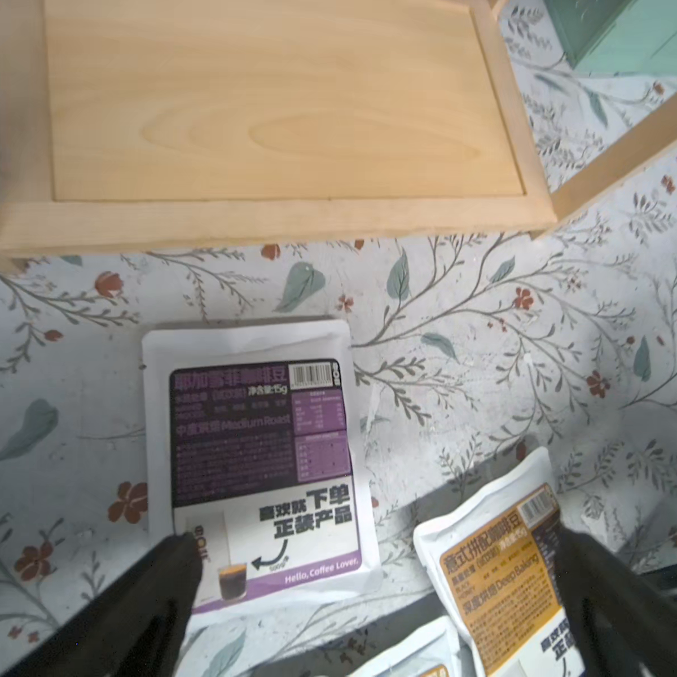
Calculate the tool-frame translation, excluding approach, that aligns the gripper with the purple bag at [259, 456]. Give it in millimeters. Left by 50 millimeters; down by 33 millimeters.
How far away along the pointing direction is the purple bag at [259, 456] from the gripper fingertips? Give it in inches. Around 2.6 inches.
